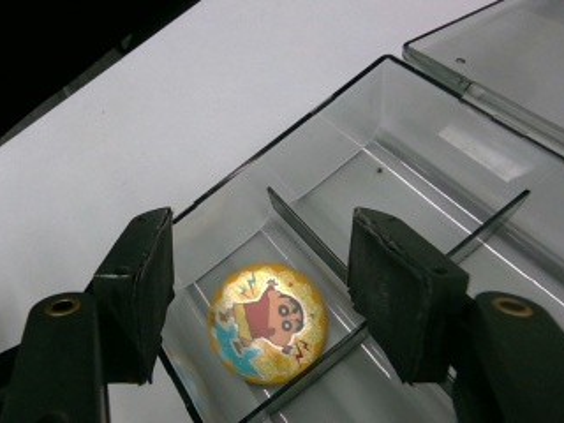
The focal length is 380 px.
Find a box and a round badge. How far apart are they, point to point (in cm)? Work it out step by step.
Box: pixel (443, 134), depth ≈ 13.6 cm
Round badge: pixel (267, 318), depth ≈ 14.1 cm
Gap in the image plane ≈ 9.2 cm
Depth gap = 14.1 − 13.6 = 0.5 cm
Distance = √(gap in the image plane² + depth gap²) = √(9.2² + 0.5²) = 9.2 cm
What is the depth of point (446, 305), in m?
0.07
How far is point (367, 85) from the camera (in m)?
0.14
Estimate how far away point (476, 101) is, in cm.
11.7
